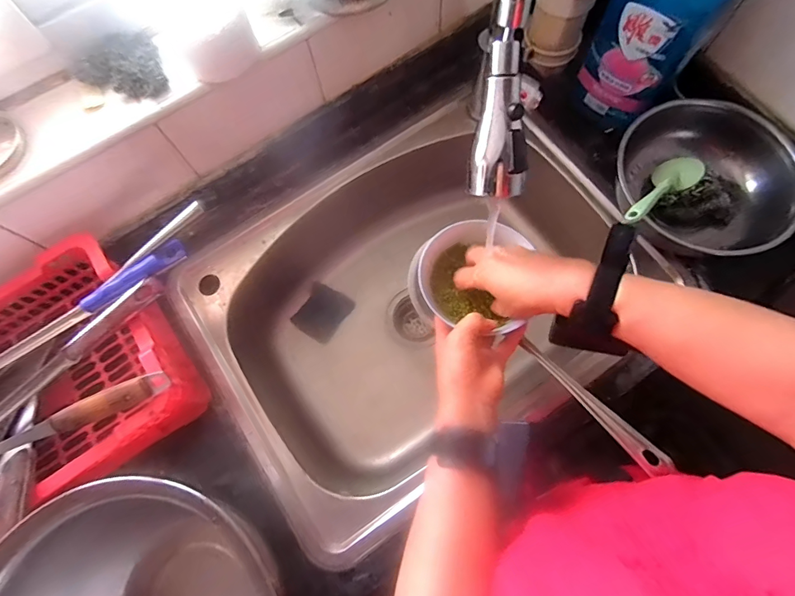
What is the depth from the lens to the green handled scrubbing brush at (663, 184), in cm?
51.2
